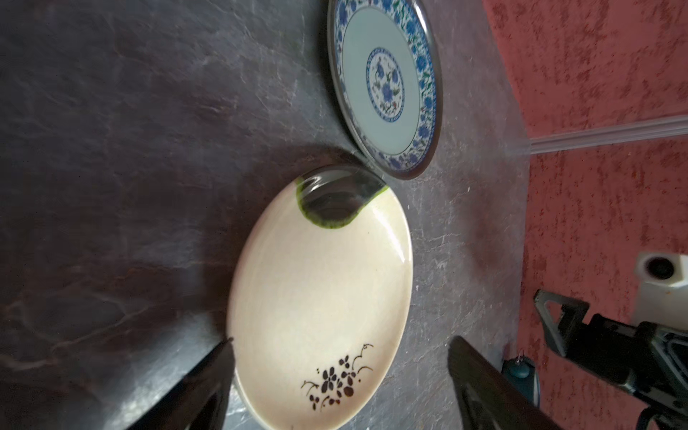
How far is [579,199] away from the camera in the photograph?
0.662 m

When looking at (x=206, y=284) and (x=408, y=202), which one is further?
(x=408, y=202)

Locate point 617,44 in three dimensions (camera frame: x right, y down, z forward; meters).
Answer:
(0.494, -0.282, 0.433)

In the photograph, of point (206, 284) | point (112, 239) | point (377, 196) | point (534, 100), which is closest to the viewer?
point (112, 239)

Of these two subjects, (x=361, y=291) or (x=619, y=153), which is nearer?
(x=361, y=291)

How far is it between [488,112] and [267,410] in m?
0.486

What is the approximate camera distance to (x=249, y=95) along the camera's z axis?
0.407 ft

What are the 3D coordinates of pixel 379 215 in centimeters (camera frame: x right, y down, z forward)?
(2.8, 0.1, 18.1)

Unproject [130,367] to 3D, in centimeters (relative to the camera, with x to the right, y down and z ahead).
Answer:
(-8.2, 5.6, 9.3)

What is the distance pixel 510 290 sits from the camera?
1.827ft

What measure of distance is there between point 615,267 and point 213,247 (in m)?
0.873

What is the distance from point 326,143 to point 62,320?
139mm

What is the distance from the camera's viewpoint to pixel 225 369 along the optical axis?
0.088 meters

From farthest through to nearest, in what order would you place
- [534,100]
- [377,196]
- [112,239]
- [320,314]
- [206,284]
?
[534,100] → [377,196] → [320,314] → [206,284] → [112,239]

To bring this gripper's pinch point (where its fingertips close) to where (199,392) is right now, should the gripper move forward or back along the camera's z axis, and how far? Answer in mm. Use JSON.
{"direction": "back", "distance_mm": 22}

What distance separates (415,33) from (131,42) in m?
0.214

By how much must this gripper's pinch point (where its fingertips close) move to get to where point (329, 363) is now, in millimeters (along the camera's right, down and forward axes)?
(-7, 40, 63)

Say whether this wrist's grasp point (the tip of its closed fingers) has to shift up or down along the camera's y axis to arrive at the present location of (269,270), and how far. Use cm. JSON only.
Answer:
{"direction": "up", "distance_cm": 2.3}

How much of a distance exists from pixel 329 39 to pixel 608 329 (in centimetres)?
40.1

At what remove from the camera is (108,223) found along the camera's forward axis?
3.49 inches

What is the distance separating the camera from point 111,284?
0.293 feet

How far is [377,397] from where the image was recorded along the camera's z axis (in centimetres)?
20.7

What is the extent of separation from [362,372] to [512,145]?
582 millimetres

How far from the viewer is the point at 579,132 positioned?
669mm

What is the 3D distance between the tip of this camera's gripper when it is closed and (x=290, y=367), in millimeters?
58

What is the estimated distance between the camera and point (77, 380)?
0.275 ft

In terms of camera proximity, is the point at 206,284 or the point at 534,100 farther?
the point at 534,100
